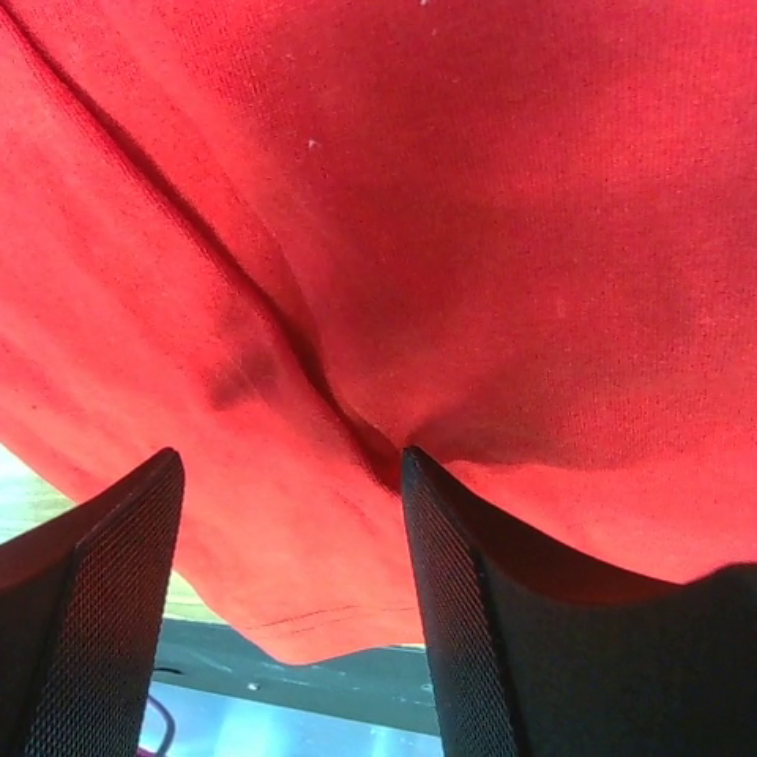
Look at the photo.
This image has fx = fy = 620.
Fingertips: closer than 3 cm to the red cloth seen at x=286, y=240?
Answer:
no
